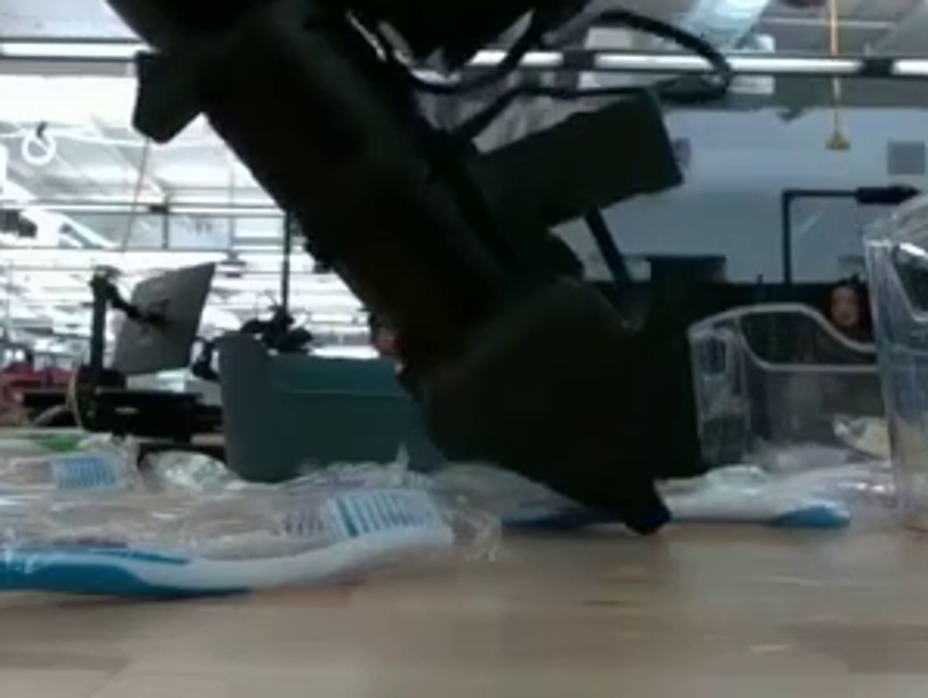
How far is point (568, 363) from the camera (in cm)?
24.7
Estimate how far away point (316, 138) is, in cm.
30.6
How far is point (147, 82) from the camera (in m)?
0.314
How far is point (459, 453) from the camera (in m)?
0.252
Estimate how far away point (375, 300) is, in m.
0.324
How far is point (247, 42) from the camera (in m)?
0.302
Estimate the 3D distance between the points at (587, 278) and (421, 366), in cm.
4.7
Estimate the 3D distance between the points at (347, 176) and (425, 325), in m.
0.052
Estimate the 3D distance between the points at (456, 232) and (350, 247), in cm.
3.3
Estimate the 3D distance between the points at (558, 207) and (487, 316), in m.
0.073
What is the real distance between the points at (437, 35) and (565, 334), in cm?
12.8
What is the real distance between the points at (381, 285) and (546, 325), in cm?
8.4
